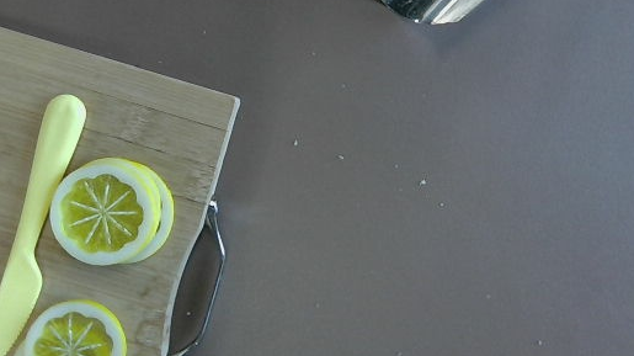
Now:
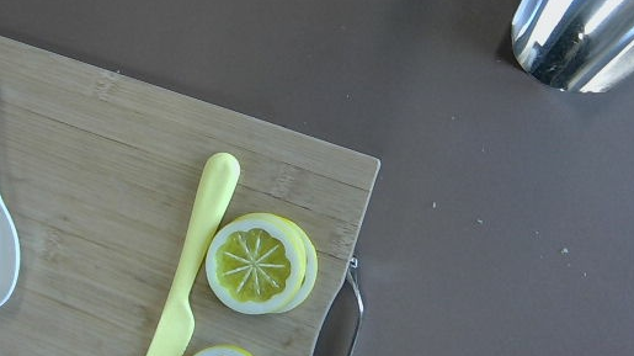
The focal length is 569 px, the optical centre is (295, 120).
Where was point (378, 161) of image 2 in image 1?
[237, 100]
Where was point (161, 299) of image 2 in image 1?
[4, 257]
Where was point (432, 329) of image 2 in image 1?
[296, 268]
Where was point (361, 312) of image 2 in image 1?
[223, 255]
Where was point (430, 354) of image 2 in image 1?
[294, 293]
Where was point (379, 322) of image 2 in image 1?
[243, 265]
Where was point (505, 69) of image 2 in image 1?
[364, 2]
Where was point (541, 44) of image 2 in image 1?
out of view
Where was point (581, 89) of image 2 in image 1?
[437, 20]
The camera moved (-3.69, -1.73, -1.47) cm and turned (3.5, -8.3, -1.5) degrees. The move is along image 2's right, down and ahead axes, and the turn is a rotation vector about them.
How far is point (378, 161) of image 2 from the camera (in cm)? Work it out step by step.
Same point in image 1: (237, 100)
Lens distortion: small
Corrected for the turn = (237, 100) rotated by (-3.5, 8.3, 1.5) degrees = (320, 134)
Parallax in x = 320 - 378 = -58 px
Pixels from centre = 320 - 295 = 25 px
Depth = (focal length · move right - pixels from centre · move ahead) / parallax = (569 · (-3.69) - 25 · (-1.47)) / (-58) = (-2099.61 - (-36.75)) / (-58) = -2062.86 / (-58) = 35.6 cm
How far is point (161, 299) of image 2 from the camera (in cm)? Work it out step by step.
Same point in image 1: (4, 257)
Lens distortion: small
Corrected for the turn = (4, 257) rotated by (-3.5, 8.3, 1.5) degrees = (94, 279)
Parallax in x = 94 - 161 = -67 px
Pixels from centre = 94 - 295 = -201 px
Depth = (focal length · move right - pixels from centre · move ahead) / parallax = (569 · (-3.69) - (-201) · (-1.47)) / (-67) = (-2099.61 - 295.47) / (-67) = -2395.08 / (-67) = 35.7 cm
